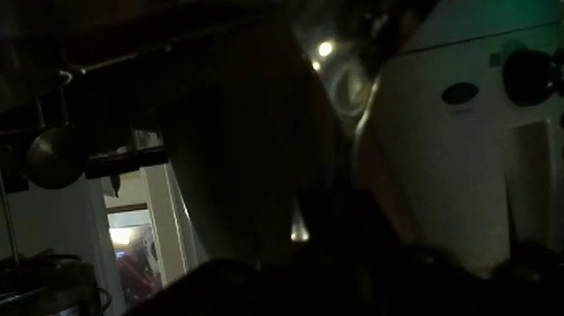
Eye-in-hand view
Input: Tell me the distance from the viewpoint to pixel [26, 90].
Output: 21.0 cm
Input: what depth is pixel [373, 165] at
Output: 27.7 cm
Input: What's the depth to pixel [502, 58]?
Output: 27.3 cm
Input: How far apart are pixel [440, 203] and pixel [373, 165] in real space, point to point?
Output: 3.4 cm
